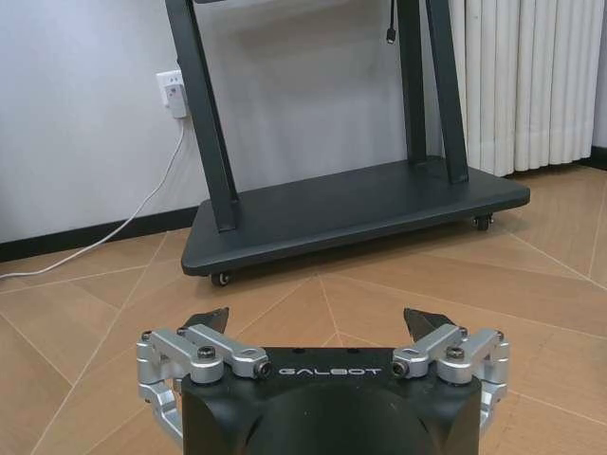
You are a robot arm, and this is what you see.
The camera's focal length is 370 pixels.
**Question:** How long would a straight line from the spot at pixel (30, 117) to the TV stand @ (352, 204) be, in centimeters? Return JSON.
**Answer:** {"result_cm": 88.5}

**Question:** Looking at this photo, what's the depth of the spot at pixel (30, 117), in centimeters? Return JSON.
**Answer:** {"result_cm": 98.3}

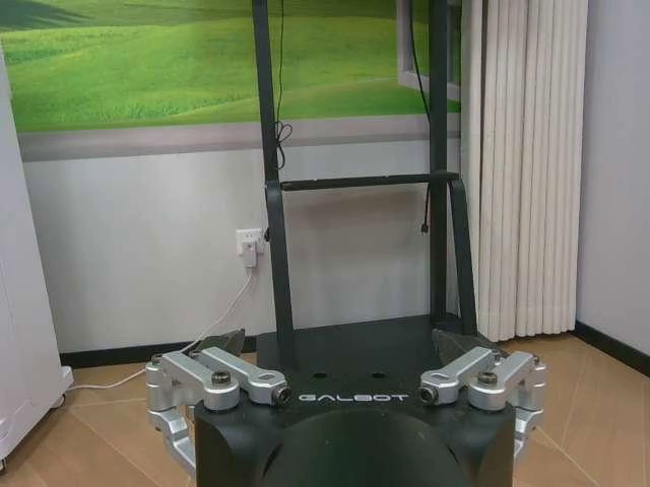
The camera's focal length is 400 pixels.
**Question:** How long would a straight line from the black metal television stand @ (355, 203) to the spot at pixel (518, 199) be, in centimeters? Return JSON.
**Answer:** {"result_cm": 51.6}

**Question:** Looking at this photo, what's the depth of the black metal television stand @ (355, 203), in centimeters? Return JSON.
**Answer:** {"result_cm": 133.9}

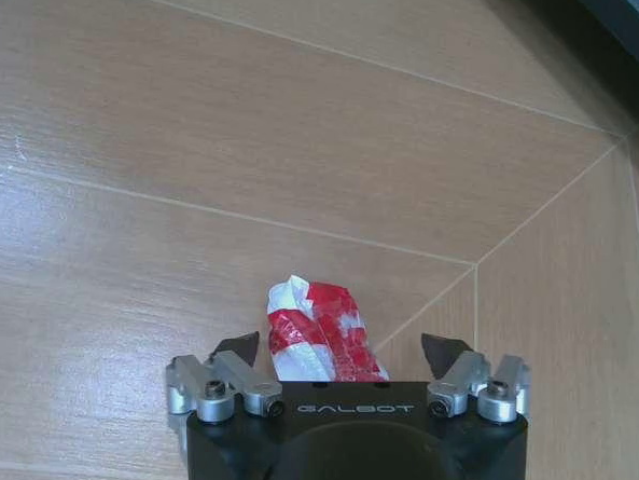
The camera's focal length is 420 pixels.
**Question:** How long would a straight line from the floor @ (303, 148) to the crumpled red-and-white scrap @ (316, 330) be, in centimeters? Return JSON.
**Answer:** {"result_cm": 12.4}

**Question:** Looking at this photo, what's the depth of the floor @ (303, 148), in centimeters? Return JSON.
**Answer:** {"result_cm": 27.1}

